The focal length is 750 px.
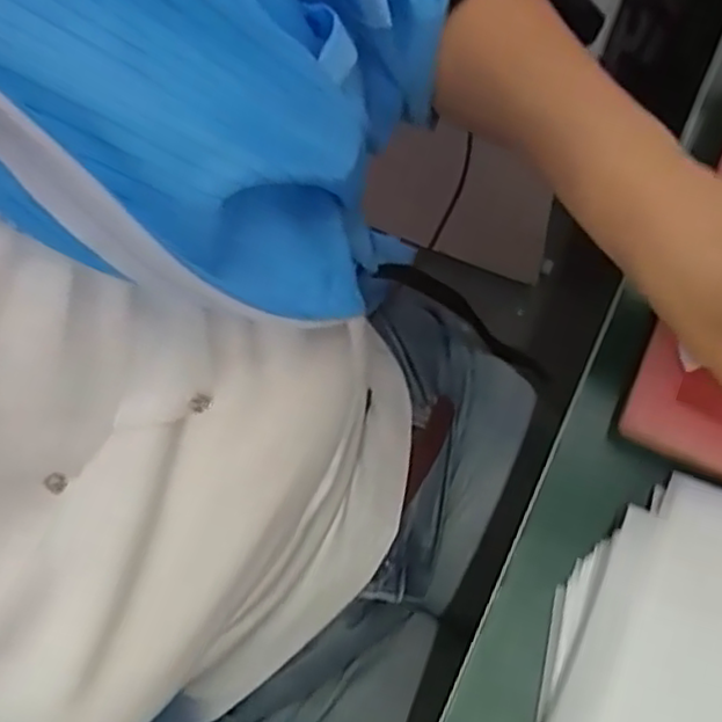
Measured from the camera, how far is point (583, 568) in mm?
349

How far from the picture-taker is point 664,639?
32.9 centimetres

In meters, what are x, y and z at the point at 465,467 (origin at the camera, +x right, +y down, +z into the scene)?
(0.078, 0.077, 0.515)

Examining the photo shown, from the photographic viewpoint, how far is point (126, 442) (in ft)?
0.798

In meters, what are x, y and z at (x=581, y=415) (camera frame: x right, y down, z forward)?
(0.158, 0.041, 0.505)

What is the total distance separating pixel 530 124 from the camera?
1.082 ft

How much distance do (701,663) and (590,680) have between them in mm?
54

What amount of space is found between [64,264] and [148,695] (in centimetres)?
17.3

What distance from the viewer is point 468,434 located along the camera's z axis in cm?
52.2

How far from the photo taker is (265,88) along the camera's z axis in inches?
9.16

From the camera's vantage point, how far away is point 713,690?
31.6 centimetres

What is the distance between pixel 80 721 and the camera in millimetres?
278

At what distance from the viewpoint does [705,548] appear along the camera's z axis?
0.327 m

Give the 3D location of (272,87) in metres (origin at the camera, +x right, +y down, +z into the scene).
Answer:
(-0.021, -0.076, 0.233)

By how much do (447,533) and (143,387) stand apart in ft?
1.040
